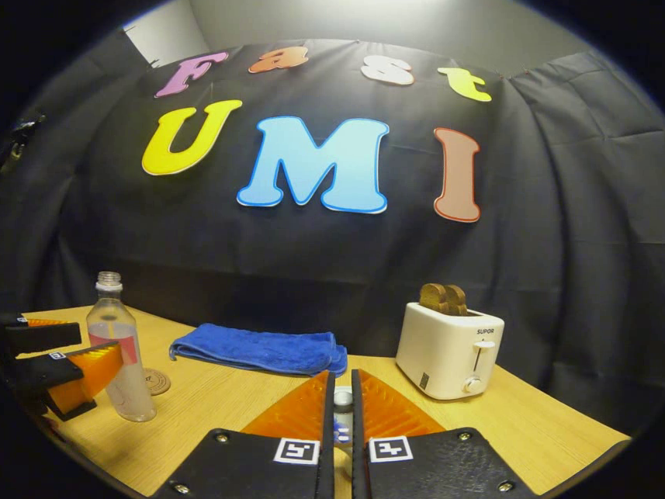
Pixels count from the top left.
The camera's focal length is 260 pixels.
How far does the toaster at column 451, row 349 lie from the point of view of this shot?
Answer: 31.0 cm
Camera-to-coaster at column 157, row 382 range?
Answer: 25.8 cm
Depth to the towel at column 261, row 349, please.
Answer: 44.3 cm
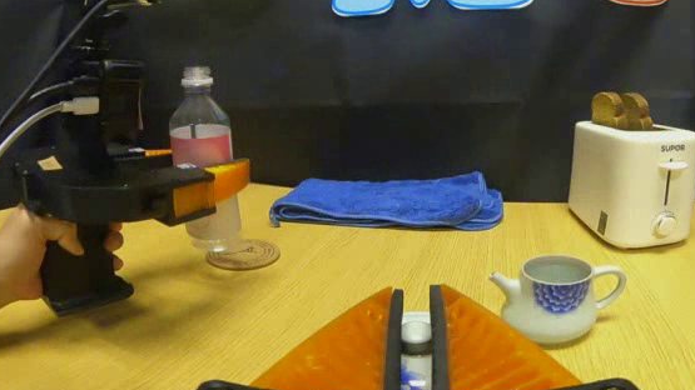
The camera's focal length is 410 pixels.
How far does the coaster at column 243, row 255 lie from the point of view of this shot?
Answer: 47.3 cm
Camera-to-teapot at column 555, row 296 range?
Answer: 25.9 cm
Depth to the toaster at column 635, row 181, please.
Answer: 37.8 cm
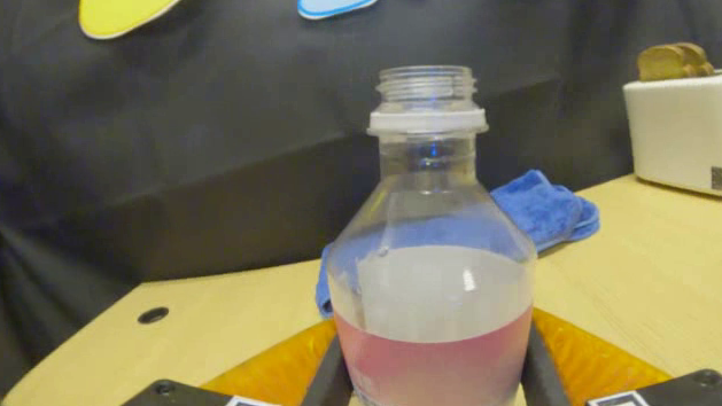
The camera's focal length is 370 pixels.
How far does the wooden table at column 690, row 285 lie from the point of view of this shot?
Answer: 21.8 cm
Camera-to-white toaster at column 706, row 131 range?
Answer: 28.5 cm
Depth to point column 548, row 88, please.
Answer: 47.6 cm
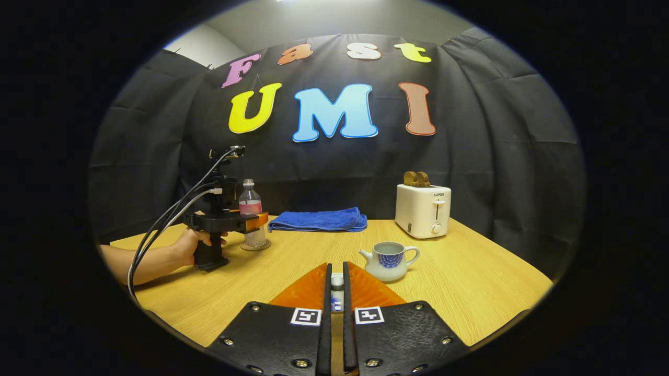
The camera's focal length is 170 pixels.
How far does point column 311, row 130 lie from the point of view of this shot?
Answer: 64.5 cm
Camera-to-point column 296, row 173 range?
Answer: 68.5 cm
Depth to the teapot at column 388, row 259, please.
Answer: 24.7 cm
